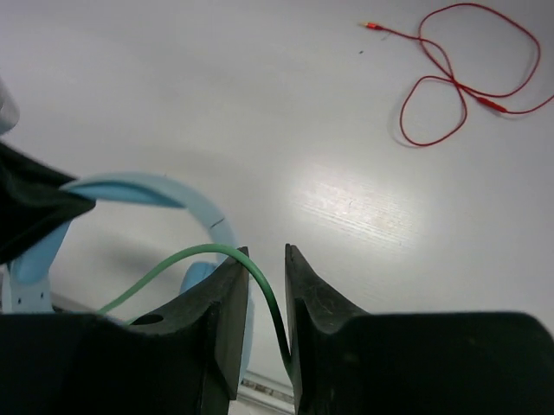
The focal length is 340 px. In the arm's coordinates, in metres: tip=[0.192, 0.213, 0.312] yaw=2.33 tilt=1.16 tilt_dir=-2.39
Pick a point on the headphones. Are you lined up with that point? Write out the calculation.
Headphones: at (26, 284)
Going straight down, the gripper lands at: (274, 289)
Error right in the picture ≈ -0.191 m
Error up in the picture ≈ -0.004 m
Picture right, in the arm's axes = (cos(yaw), sin(yaw)) = (cos(2.33), sin(2.33)) = (-0.688, 0.725)
Picture up, in the arm's axes = (-sin(yaw), cos(yaw)) = (-0.725, -0.688)
Move = error right × picture right + error up × picture up = -0.191 × (-0.688, 0.725) + (-0.004) × (-0.725, -0.688) = (0.134, -0.136) m
New position = tip + move = (0.192, 0.213) + (0.134, -0.136) = (0.326, 0.077) m
Distance to move = √(0.134² + (-0.136)²) = 0.191 m
Lined up (within 0.02 m)? 0.191 ≥ 0.02, so no
